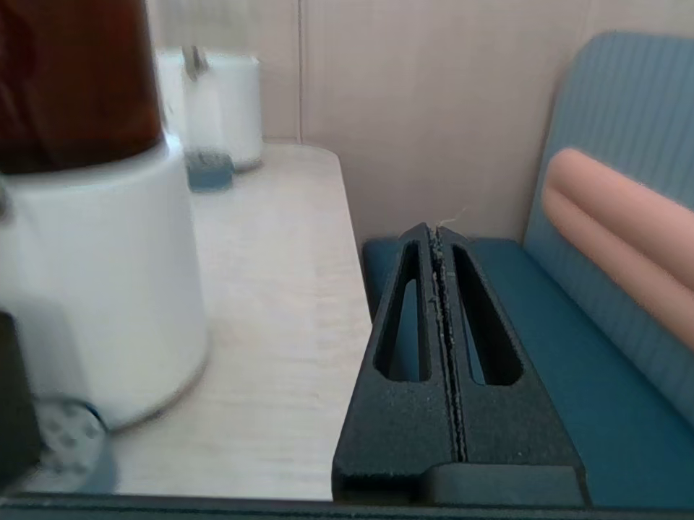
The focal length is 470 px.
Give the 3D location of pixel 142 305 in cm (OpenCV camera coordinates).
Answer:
(-16.9, 3.8, 40.3)

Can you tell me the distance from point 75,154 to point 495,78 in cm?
112.1

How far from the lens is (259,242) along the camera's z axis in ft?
2.501

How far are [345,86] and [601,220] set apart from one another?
71.4cm

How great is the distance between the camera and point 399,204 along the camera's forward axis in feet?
4.582

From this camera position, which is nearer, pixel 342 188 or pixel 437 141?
pixel 342 188

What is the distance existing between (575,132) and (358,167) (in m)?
0.590

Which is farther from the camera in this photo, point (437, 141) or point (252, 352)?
point (437, 141)

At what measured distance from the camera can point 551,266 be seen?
4.120ft

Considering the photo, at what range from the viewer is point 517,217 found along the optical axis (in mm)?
1433

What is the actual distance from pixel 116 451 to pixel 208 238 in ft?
1.326

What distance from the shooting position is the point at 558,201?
1.185 m

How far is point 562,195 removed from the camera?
1176mm

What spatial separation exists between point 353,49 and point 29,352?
1032 millimetres

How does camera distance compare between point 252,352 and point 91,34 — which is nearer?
point 91,34

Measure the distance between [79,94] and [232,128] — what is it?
719 mm

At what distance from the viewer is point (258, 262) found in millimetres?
708

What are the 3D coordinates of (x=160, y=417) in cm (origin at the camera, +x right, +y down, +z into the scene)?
(-17.4, 14.8, 45.1)

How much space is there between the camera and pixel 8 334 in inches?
12.35

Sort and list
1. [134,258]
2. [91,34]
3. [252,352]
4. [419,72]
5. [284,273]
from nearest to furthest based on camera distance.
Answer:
[91,34] < [134,258] < [252,352] < [284,273] < [419,72]

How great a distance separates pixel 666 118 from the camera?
0.866 metres

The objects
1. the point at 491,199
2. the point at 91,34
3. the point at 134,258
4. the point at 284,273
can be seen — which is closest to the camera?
the point at 91,34

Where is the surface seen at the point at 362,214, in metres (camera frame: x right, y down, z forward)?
(0.049, -0.138, 1.406)
